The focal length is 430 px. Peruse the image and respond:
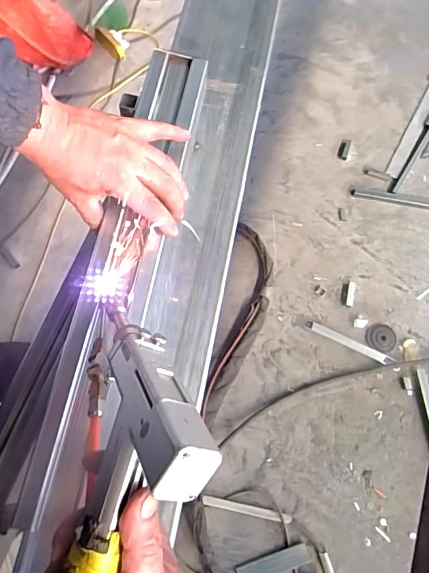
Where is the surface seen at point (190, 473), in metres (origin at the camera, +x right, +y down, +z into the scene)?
(-0.014, 0.111, 0.256)

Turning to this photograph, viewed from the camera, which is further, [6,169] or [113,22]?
[113,22]

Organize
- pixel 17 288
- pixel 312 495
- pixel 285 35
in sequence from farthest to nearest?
pixel 285 35
pixel 17 288
pixel 312 495

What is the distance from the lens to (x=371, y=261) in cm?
144.7

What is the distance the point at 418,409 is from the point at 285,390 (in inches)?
16.03

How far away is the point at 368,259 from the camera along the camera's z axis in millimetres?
1449

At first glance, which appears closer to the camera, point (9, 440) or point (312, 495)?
point (9, 440)

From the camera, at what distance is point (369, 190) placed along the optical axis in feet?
4.972

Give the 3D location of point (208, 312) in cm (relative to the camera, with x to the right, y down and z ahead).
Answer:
(-0.8, 3.2, 52.4)

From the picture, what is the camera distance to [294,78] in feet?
5.451

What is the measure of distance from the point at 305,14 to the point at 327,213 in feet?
2.995

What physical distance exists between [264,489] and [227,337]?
44.6 centimetres

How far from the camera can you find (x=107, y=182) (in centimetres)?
41.9

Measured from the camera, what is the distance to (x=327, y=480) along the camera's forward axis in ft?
4.082

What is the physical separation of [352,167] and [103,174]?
131.6 centimetres

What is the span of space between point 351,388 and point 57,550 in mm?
1158

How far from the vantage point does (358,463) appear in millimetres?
1258

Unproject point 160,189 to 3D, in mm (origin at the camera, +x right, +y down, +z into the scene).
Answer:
(-55, -99, 441)

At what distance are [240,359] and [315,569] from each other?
0.592 m

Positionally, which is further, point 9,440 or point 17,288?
point 17,288

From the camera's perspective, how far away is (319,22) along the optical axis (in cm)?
175.0

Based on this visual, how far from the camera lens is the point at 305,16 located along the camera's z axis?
1.761 metres

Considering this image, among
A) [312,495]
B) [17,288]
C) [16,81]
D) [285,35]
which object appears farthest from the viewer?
[285,35]
